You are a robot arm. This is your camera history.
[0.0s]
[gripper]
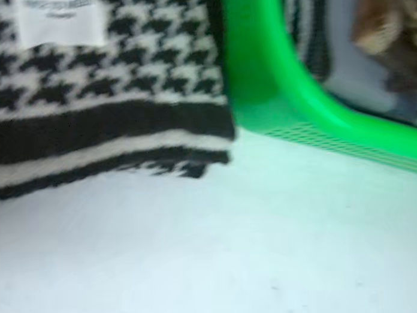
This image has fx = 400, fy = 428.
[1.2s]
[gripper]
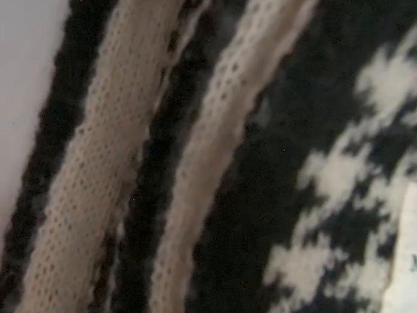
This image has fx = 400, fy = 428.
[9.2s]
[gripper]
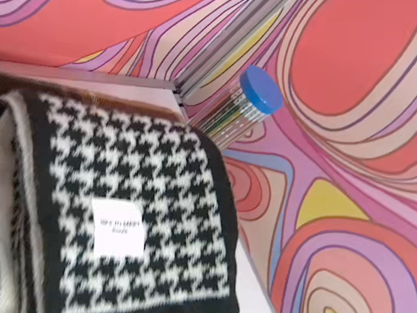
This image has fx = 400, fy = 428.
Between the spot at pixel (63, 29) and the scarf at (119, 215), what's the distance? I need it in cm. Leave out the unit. 38.1
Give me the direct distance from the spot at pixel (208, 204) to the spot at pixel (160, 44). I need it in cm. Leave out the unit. 45.5
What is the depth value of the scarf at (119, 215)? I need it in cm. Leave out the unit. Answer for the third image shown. 30.3
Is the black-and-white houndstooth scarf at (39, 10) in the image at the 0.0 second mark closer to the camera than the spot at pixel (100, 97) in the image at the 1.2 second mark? Nope.
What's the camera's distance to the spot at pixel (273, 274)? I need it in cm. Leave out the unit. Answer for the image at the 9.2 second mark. 78.8
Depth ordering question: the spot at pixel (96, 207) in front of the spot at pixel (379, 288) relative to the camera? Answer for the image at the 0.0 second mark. Yep.
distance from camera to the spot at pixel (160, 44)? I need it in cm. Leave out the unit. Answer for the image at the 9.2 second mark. 74.2
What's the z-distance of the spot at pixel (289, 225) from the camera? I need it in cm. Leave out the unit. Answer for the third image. 76.6
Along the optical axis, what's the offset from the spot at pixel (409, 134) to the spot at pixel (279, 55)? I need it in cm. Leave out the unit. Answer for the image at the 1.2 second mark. -2.6
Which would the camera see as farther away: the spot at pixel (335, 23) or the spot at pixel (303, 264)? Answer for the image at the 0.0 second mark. spot at pixel (303, 264)
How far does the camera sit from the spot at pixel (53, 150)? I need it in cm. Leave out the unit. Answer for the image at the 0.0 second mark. 17.7
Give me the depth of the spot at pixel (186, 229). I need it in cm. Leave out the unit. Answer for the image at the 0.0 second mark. 27.0
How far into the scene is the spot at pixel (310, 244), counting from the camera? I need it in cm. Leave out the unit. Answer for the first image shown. 32.8
